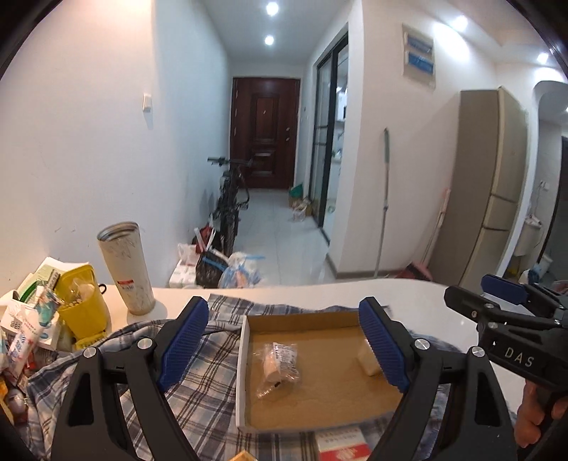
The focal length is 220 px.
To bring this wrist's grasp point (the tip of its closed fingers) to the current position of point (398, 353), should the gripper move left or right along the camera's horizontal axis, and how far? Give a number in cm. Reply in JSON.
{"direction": "right", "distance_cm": 4.5}

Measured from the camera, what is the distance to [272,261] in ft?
6.34

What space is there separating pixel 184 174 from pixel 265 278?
109.2cm

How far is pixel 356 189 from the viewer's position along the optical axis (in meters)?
1.39

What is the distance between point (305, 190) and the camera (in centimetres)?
323.3

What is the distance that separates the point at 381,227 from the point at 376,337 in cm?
159.2

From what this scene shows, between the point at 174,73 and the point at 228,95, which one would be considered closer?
the point at 174,73

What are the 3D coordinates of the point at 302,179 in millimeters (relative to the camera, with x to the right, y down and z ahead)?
(302, -980, 3458)

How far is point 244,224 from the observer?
264.1 cm

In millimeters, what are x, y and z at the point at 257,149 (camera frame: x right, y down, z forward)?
(-483, -1640, 3725)

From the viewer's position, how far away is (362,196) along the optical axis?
141.1 cm

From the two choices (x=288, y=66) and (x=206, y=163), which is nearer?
(x=206, y=163)

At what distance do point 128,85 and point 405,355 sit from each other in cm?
120.5

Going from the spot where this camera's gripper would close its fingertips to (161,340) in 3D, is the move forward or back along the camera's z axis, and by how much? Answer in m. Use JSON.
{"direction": "back", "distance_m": 0.058}

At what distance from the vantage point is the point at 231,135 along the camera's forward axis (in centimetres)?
355.5

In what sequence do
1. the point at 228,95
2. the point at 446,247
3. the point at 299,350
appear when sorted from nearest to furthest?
the point at 299,350 → the point at 446,247 → the point at 228,95

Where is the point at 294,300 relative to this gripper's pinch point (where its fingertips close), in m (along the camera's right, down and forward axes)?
(0.023, 0.089, 0.298)

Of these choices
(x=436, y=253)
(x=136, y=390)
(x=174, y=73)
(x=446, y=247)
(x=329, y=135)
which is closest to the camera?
(x=136, y=390)

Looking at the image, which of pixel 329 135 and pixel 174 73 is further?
pixel 329 135

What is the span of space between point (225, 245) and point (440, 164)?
190.1 cm

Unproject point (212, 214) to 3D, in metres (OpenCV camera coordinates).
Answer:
(-0.766, -0.266, 2.255)

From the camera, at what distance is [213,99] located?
213.1 centimetres

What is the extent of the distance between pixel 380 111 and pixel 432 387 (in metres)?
1.54

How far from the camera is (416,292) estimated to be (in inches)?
17.93

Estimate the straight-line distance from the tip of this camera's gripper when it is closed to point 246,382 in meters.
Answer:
0.21

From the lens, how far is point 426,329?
13.63 inches

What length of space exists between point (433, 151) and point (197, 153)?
6.830 feet
